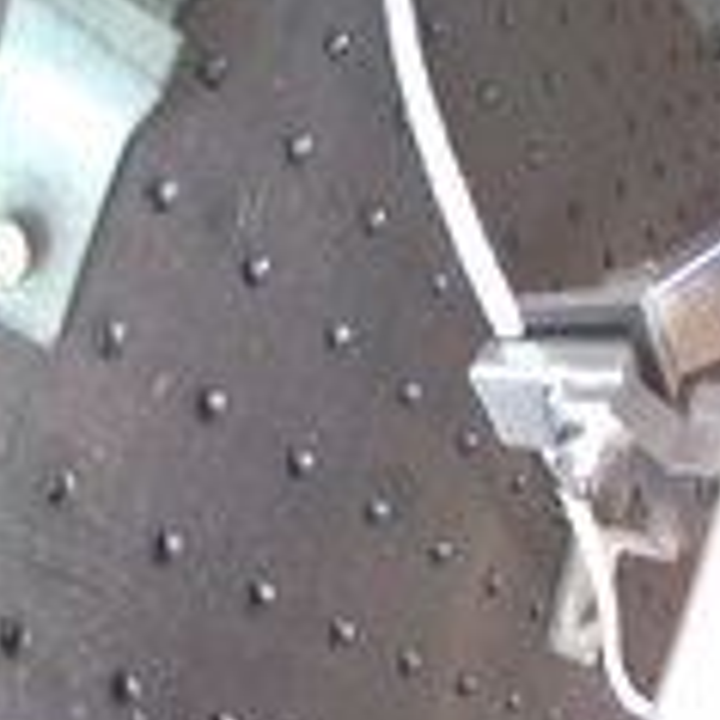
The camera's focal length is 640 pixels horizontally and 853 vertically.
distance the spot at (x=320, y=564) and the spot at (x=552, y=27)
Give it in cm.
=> Around 15.6cm
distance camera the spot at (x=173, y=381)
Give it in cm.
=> Around 12.9cm
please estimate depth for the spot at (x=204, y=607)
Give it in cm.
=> Around 13.2cm
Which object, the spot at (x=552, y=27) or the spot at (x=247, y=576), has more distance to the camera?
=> The spot at (x=552, y=27)
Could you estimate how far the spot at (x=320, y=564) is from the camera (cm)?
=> Around 15.0cm
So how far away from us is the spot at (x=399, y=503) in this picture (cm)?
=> Around 16.4cm
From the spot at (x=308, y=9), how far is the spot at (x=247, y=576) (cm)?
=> Around 10.2cm
